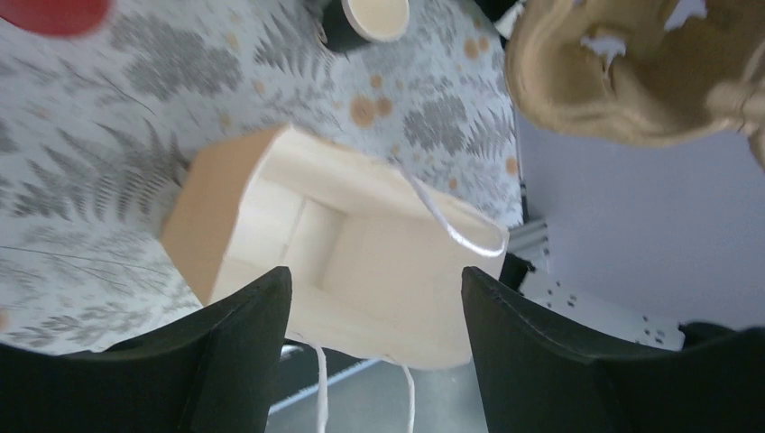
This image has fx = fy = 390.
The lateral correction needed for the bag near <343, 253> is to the left.
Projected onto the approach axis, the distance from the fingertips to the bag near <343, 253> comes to 20.8cm.
